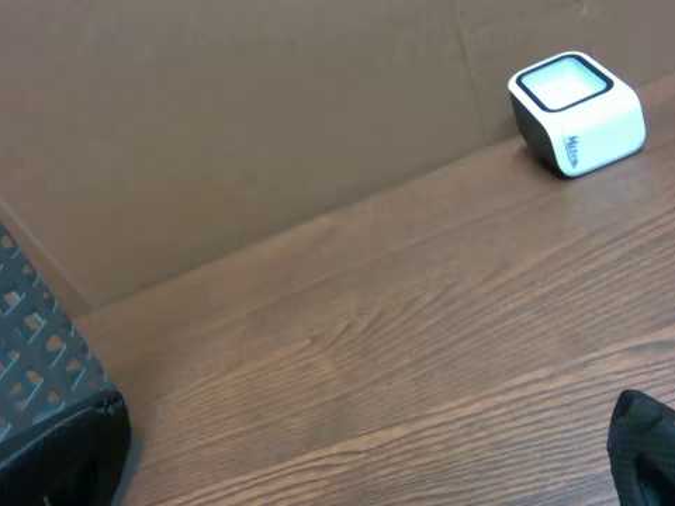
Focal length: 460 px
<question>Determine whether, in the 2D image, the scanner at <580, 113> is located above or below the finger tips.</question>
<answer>The scanner at <580, 113> appears above the finger tips in the 2D image.</answer>
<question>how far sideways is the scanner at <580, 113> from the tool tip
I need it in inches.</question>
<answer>About 8.3 inches to the right, I think.</answer>
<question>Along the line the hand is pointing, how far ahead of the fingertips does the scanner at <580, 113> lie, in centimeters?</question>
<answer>The scanner at <580, 113>: 38.4 centimeters.</answer>
